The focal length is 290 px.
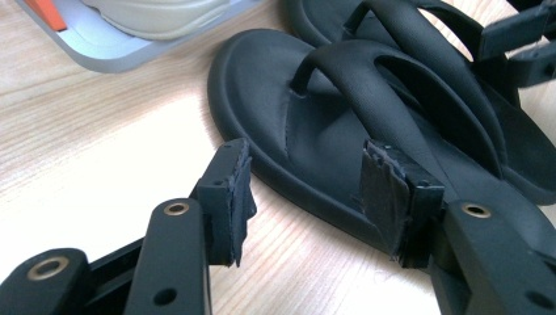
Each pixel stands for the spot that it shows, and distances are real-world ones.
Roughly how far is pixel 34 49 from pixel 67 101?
0.128 feet

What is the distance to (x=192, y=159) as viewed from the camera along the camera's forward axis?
0.167m

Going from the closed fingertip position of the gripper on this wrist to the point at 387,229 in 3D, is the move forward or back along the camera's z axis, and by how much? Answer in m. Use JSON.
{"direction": "back", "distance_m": 0.024}

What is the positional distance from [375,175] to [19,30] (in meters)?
0.209

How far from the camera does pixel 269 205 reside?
172mm

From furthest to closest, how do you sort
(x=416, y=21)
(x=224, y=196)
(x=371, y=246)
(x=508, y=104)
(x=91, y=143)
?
(x=508, y=104)
(x=416, y=21)
(x=371, y=246)
(x=91, y=143)
(x=224, y=196)

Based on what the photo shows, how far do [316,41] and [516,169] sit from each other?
0.615 ft

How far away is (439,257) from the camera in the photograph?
7.3 cm

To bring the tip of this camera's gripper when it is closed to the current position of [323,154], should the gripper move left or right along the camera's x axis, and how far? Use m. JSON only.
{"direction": "right", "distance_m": 0.019}

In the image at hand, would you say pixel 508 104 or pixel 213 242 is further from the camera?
pixel 508 104

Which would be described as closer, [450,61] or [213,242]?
[213,242]

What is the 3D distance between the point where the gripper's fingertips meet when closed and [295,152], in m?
0.061

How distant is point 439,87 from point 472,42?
68mm

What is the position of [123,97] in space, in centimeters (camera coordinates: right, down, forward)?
(-9.2, -3.6, 16.8)

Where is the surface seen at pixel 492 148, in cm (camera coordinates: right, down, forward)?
(15.5, -0.6, 20.4)

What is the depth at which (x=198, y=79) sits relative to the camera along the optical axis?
0.190 metres

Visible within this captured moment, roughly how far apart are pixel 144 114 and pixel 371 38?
177 mm

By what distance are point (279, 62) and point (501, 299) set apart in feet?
0.583

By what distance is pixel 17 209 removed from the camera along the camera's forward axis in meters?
0.130

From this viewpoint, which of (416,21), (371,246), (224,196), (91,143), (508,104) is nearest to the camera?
(224,196)

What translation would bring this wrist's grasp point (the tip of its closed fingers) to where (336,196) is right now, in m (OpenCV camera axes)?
(0.024, 0.015, 0.050)

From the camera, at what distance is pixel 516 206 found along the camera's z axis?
0.198 metres

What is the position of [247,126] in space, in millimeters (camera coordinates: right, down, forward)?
(-18, -18, 168)

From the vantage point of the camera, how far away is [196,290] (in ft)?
0.160

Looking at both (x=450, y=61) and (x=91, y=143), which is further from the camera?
(x=450, y=61)

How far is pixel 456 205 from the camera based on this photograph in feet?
0.231

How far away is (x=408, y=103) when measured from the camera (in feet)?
0.689
